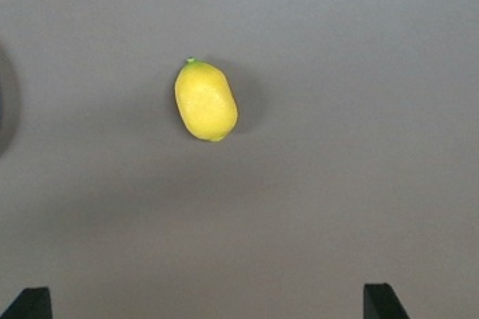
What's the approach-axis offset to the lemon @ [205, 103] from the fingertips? 38.1 centimeters
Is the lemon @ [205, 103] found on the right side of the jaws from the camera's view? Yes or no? no
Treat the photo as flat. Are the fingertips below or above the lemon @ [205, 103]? below
